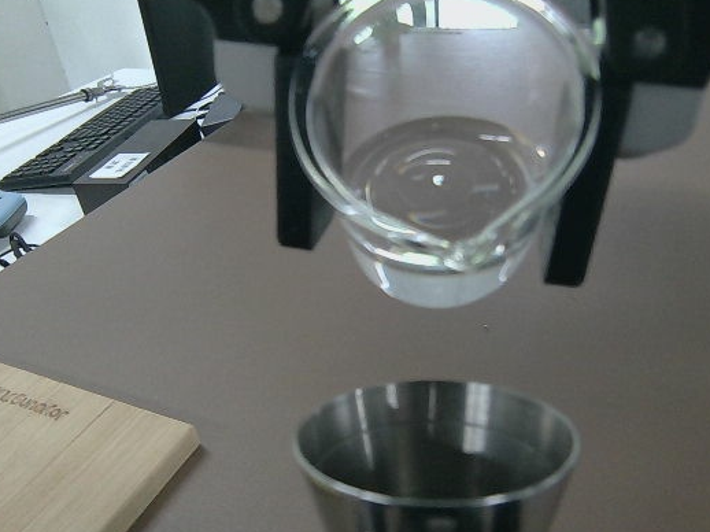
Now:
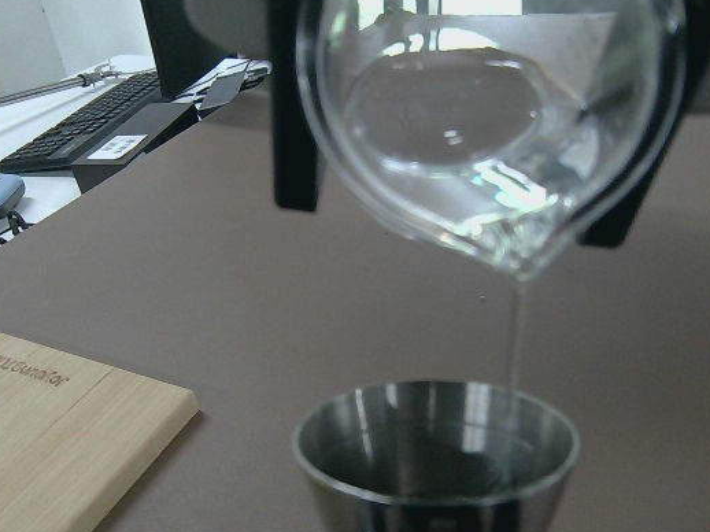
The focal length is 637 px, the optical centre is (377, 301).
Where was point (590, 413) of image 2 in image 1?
[595, 449]
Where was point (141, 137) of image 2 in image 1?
[144, 155]
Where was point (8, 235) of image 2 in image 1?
[10, 256]
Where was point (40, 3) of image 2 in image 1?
[43, 16]
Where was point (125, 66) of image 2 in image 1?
[127, 80]
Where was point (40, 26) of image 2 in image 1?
[43, 39]
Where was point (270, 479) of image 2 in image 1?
[272, 518]
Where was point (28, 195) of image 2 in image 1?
[30, 213]
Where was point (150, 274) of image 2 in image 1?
[151, 301]
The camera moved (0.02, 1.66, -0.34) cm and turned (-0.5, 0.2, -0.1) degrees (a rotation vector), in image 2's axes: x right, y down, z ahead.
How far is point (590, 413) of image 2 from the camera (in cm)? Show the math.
In image 1: (595, 449)
Lens distortion: small
Without the rotation = (595, 449) rotated by (0.5, -0.2, 0.1) degrees = (592, 443)
Parallax in y = 443 - 413 = 30 px
Pixels from centre = 443 - 301 = 142 px
Depth = (focal length · move down - pixels from centre · move ahead) / parallax = (637 · 1.66 - 142 · (-0.34)) / 30 = (1057.42 - (-48.28)) / 30 = 1105.7 / 30 = 36.9 cm
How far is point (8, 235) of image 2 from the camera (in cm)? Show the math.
In image 1: (10, 256)
Lens distortion: small
Without the rotation = (10, 256) rotated by (0.5, -0.2, 0.1) degrees = (7, 250)
Parallax in y = 250 - 235 = 15 px
Pixels from centre = 250 - 301 = -51 px
Depth = (focal length · move down - pixels from centre · move ahead) / parallax = (637 · 1.66 - (-51) · (-0.34)) / 15 = (1057.42 - 17.34) / 15 = 1040.08 / 15 = 69.3 cm
